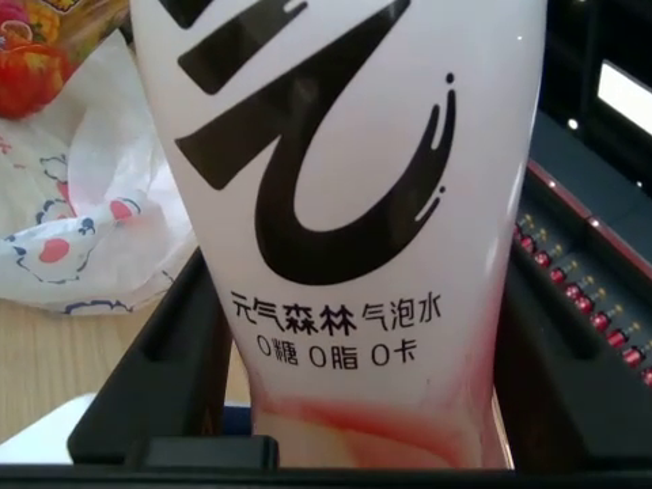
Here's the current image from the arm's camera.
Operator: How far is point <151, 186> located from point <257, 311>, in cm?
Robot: 25.4 cm
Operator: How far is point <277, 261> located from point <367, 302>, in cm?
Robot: 1.5 cm
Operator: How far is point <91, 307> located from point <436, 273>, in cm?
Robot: 19.1 cm
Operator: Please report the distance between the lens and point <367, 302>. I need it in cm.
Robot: 6.8 cm
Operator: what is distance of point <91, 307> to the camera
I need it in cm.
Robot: 20.8 cm
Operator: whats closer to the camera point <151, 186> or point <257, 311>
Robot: Point <257, 311>
